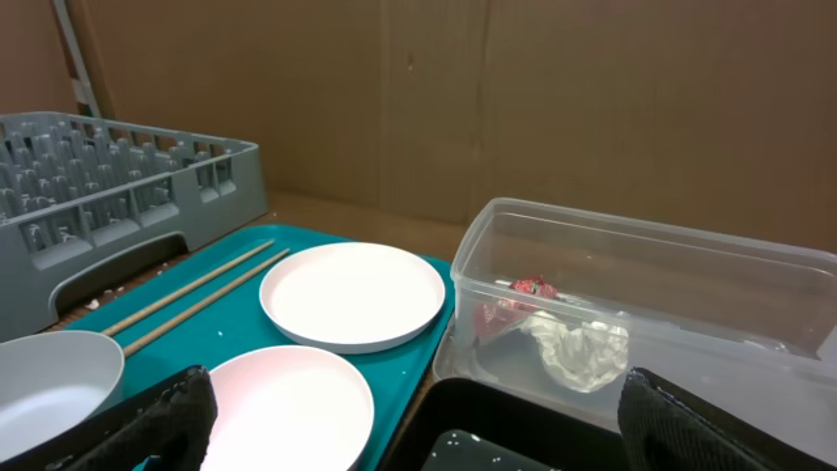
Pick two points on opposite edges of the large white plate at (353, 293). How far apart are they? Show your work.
Physical size ≈ 17.9 cm
Opposite edges: (260, 297), (444, 297)
Size in the image = 444 - 260 = 184 px
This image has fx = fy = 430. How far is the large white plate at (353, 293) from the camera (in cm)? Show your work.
Depth = focal length × physical size / size in the image = 430 × 17.9 / 184 = 41.8 cm
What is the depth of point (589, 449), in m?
0.269
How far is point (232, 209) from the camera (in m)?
0.583
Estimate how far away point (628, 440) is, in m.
0.092
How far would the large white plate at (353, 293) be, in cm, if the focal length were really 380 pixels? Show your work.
Depth = focal length × physical size / size in the image = 380 × 17.9 / 184 = 37.0 cm
